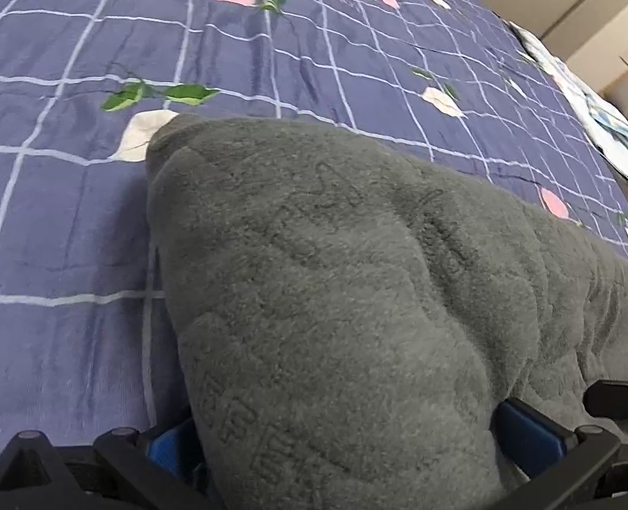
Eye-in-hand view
Of the surface at (620, 67) and the surface at (314, 364), the one in front from the camera's view is the surface at (314, 364).
Of the surface at (129, 48) and the surface at (492, 335), the one in front from the camera's view is the surface at (492, 335).
Of the surface at (432, 305) and the surface at (187, 107), the one in front from the camera's view is the surface at (432, 305).
From the look of it, the surface at (509, 425) is 0.113 metres from the camera.
The surface at (620, 67) and the surface at (509, 425) sit about 2.313 metres from each other.
